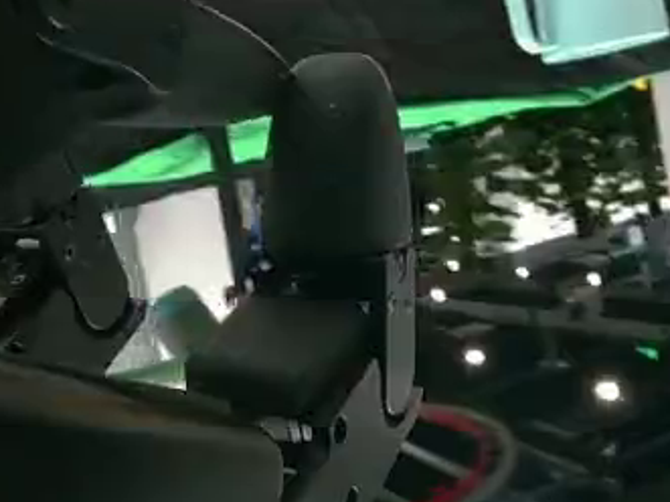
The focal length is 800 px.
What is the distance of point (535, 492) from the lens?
150.20 inches

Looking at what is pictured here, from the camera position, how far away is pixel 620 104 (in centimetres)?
416.7

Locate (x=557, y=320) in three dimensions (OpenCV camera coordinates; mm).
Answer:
(1241, 391, 4540)

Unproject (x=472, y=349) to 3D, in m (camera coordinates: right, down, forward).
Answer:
(0.780, 0.561, 4.610)

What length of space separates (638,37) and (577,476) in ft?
12.066

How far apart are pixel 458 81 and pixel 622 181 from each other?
3625 millimetres

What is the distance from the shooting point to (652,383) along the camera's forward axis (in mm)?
4189

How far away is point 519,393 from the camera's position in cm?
434.3

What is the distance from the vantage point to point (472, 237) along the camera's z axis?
15.253ft

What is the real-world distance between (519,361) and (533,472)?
29.67 inches

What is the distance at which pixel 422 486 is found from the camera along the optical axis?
400.2 centimetres

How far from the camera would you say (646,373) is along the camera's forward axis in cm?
424.0

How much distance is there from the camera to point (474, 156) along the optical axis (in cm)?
445.4

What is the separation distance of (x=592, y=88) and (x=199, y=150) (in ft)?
1.761

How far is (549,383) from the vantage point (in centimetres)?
434.1

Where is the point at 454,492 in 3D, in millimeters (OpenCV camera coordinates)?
(570, 1169, 3883)
